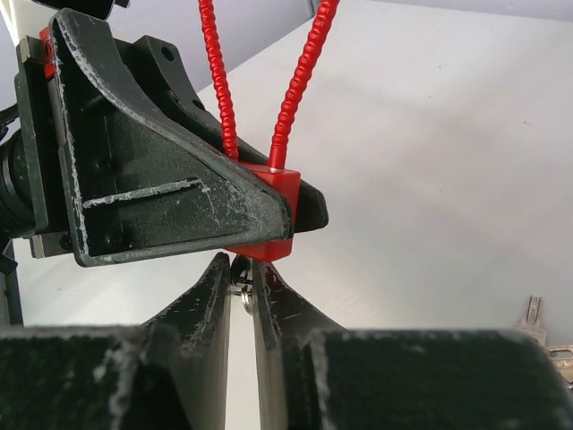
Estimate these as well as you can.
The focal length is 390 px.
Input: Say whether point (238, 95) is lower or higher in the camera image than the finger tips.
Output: higher
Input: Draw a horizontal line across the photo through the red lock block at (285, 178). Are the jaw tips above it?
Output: no
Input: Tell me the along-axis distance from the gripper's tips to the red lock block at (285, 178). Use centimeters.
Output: 0.9cm
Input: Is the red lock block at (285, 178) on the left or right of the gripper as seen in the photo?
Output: right
